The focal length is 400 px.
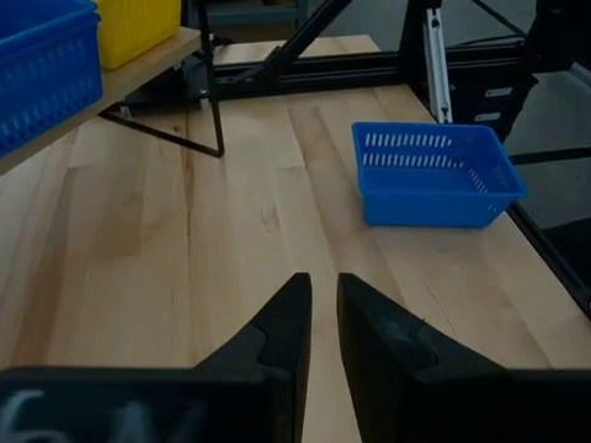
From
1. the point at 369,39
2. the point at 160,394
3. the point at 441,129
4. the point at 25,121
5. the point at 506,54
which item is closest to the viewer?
the point at 160,394

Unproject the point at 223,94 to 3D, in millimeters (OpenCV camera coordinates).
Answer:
(-103, -182, 568)

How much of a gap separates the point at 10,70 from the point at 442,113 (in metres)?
0.486

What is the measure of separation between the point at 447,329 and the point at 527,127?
205.1 cm

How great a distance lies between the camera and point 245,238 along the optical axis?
0.394 meters

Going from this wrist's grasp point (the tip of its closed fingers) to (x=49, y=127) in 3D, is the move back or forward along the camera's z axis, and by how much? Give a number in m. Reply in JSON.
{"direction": "forward", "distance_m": 0.154}

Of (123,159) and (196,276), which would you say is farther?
(123,159)

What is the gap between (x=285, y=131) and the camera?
0.522 m

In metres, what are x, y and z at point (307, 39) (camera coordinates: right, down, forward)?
(0.016, -0.245, 0.537)

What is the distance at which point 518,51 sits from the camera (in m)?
0.647

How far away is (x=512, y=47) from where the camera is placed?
0.658 m

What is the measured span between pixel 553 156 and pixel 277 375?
2.156m

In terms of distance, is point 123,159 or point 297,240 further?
point 123,159

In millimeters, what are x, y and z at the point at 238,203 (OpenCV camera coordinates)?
(-61, -19, 428)

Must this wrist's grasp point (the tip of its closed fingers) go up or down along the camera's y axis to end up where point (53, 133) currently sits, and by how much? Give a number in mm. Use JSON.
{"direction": "up", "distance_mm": 80}

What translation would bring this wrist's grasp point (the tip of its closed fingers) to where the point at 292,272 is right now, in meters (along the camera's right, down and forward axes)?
(-0.012, 0.027, 0.257)

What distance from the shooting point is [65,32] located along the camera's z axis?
9.38 inches

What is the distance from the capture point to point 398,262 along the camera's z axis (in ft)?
1.234

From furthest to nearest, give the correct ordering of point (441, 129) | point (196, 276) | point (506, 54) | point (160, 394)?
point (506, 54) > point (441, 129) > point (196, 276) > point (160, 394)

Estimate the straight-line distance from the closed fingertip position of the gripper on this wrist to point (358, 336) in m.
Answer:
0.025

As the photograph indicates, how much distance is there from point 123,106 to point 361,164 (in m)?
0.345

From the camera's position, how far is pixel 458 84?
2.029ft

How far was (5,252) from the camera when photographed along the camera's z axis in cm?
37.7

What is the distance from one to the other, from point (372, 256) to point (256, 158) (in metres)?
0.192

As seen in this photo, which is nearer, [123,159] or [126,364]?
[126,364]

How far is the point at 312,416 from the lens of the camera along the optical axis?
279 mm

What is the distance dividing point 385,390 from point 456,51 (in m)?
0.693
